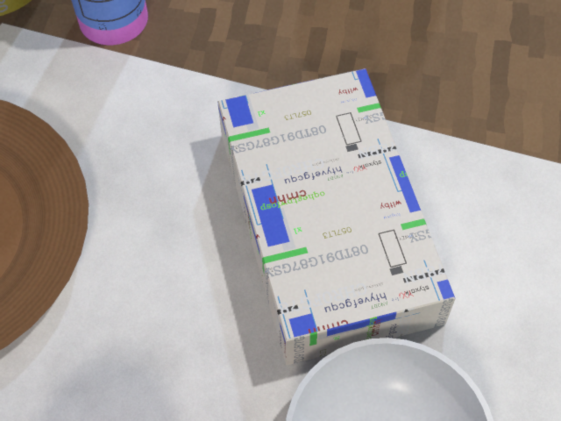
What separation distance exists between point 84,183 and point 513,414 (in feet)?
0.91

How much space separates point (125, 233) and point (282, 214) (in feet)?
0.33

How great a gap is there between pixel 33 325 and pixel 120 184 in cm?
10.1

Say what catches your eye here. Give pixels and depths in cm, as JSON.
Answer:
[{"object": "box", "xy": [332, 217], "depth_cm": 50.4}]

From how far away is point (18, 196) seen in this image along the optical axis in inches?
21.68

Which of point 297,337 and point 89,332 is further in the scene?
point 89,332

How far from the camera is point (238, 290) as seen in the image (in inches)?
20.60

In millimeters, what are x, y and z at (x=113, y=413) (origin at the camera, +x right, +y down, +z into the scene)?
(-90, 109, 489)

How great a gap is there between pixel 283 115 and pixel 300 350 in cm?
14.1

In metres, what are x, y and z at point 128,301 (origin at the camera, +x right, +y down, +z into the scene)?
(-0.087, 0.052, 0.521)

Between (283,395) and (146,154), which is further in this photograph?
(146,154)

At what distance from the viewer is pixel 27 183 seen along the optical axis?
0.55 m

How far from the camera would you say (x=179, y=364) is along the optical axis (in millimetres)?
502

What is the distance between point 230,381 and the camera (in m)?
0.50

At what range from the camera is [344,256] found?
49.2 cm

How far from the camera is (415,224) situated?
50.1cm

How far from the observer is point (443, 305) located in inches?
19.05

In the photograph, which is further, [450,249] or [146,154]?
[146,154]
